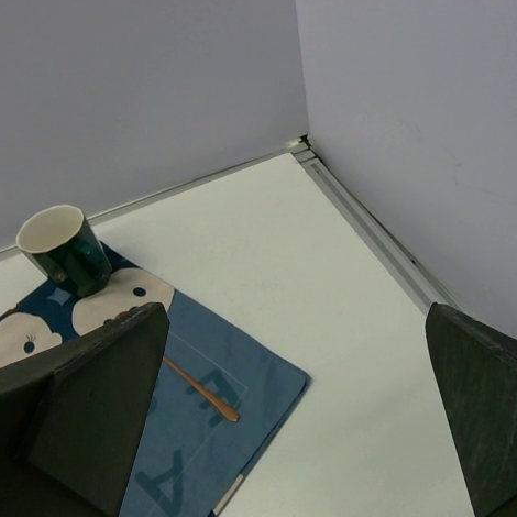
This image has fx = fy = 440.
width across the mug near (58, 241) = 3.0 inches
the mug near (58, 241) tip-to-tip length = 4.9 inches
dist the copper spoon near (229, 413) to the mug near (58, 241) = 11.9 inches
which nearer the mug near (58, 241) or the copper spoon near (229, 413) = The copper spoon
